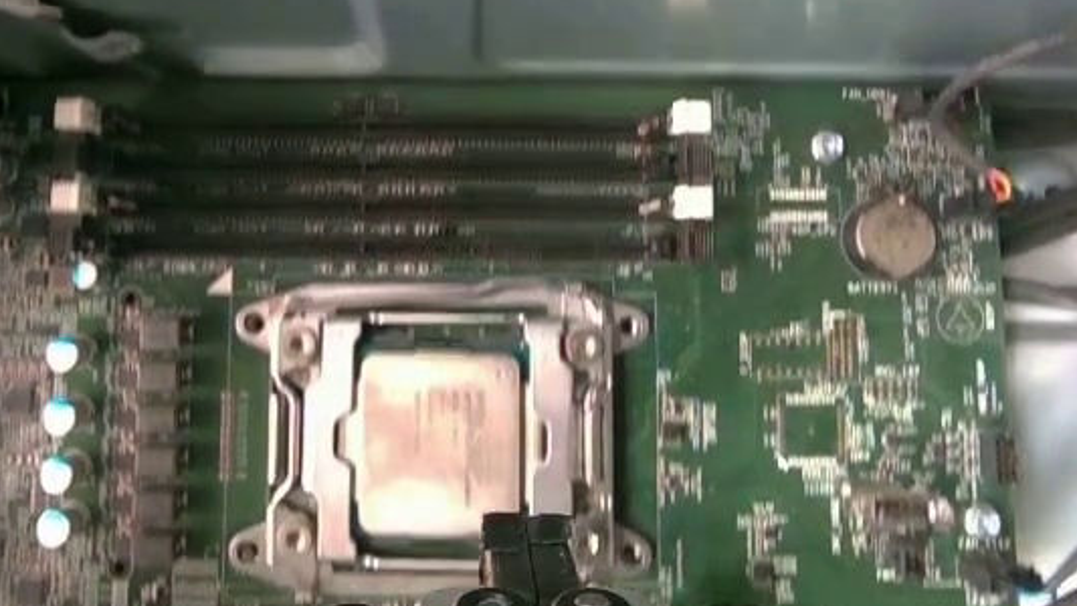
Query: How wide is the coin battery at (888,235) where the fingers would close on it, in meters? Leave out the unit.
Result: 0.023
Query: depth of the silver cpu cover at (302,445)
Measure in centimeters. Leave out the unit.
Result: 19.4
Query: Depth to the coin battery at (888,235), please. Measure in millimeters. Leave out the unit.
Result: 198
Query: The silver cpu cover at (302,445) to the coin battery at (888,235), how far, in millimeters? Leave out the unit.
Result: 153
